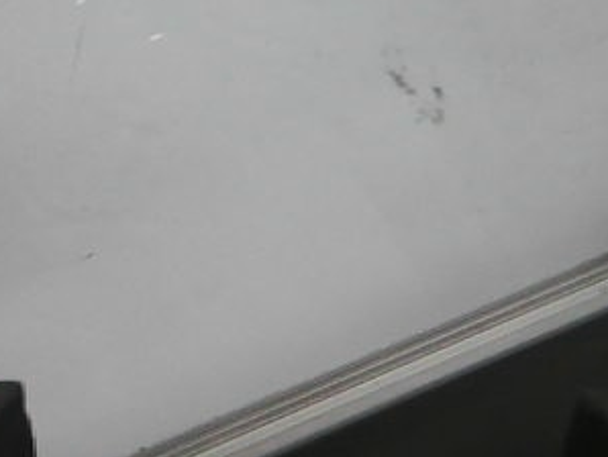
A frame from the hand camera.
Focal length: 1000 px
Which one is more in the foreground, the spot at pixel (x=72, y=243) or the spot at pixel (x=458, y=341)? the spot at pixel (x=72, y=243)
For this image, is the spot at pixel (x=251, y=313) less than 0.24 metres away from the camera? no
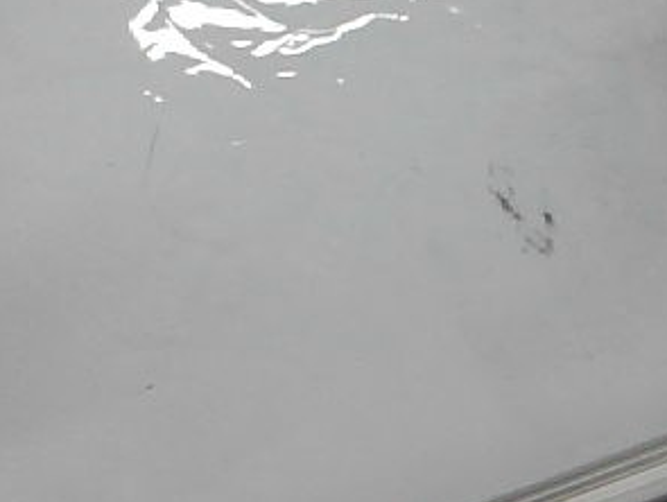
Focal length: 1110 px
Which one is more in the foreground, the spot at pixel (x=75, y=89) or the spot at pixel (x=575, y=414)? the spot at pixel (x=75, y=89)
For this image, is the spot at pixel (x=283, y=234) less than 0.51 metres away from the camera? yes
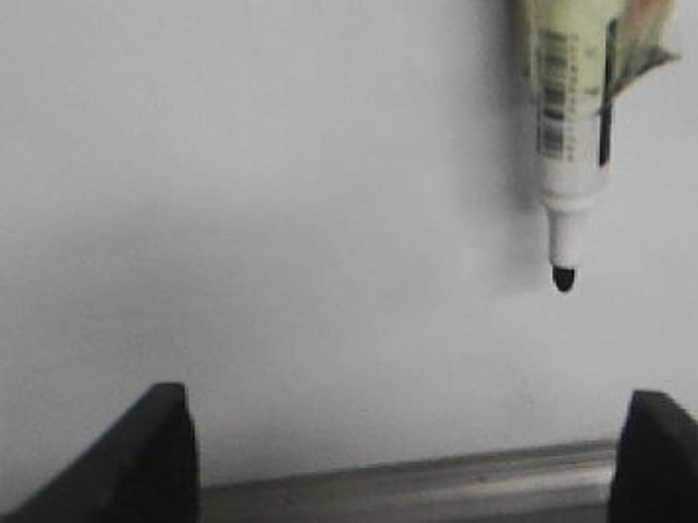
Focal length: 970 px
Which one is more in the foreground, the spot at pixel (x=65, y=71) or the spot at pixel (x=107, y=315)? the spot at pixel (x=65, y=71)
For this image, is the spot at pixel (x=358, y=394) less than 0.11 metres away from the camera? no
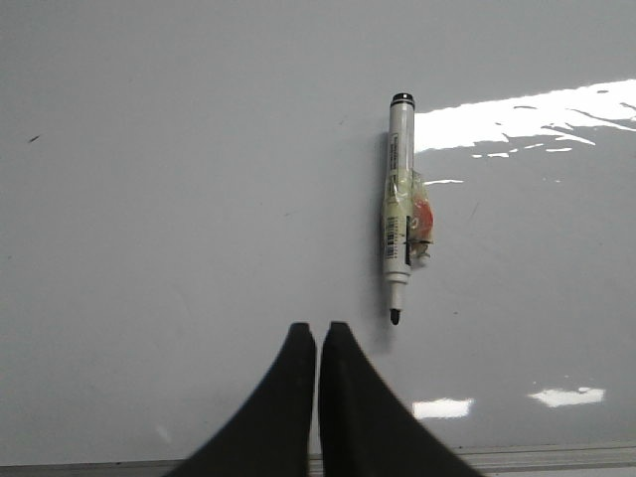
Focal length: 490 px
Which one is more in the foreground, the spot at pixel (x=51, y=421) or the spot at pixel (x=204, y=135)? the spot at pixel (x=51, y=421)
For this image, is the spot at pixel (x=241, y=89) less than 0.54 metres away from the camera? yes
